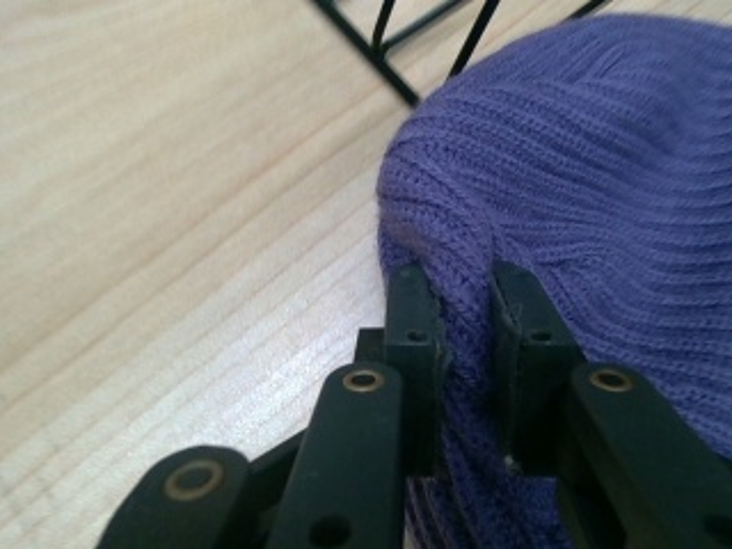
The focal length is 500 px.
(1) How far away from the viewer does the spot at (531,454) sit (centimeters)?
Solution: Somewhere near 7.7 cm.
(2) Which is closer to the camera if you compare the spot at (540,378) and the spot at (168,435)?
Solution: That's the spot at (540,378).
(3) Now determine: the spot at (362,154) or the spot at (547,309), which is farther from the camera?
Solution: The spot at (362,154) is further away.
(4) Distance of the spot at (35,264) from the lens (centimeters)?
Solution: The spot at (35,264) sits about 16.4 cm away.
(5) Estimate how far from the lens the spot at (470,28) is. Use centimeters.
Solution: The spot at (470,28) sits about 17.6 cm away.
